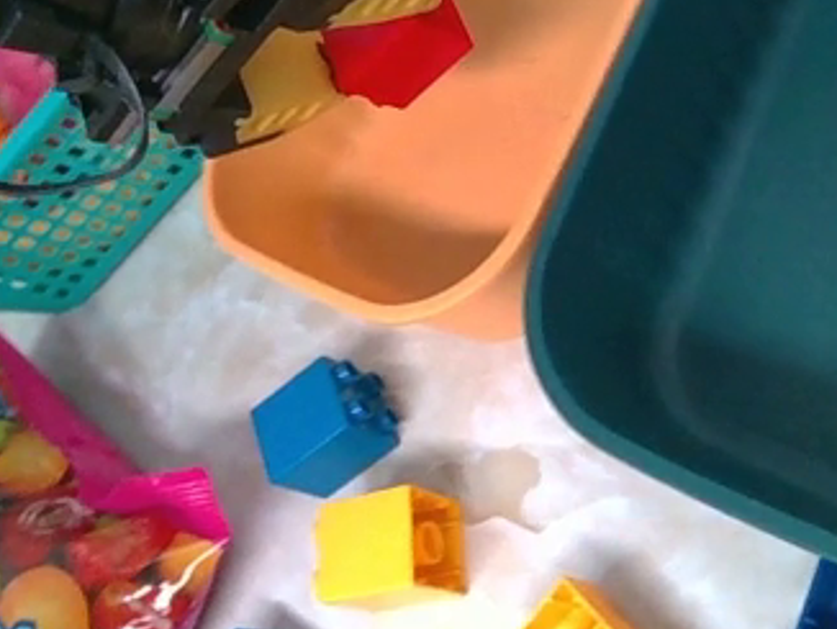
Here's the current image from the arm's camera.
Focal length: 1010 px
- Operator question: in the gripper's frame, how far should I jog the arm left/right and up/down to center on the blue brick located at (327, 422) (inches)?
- Left: 1.8 inches, then down: 6.3 inches
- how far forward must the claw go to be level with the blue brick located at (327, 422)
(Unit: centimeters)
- 21.5 centimeters
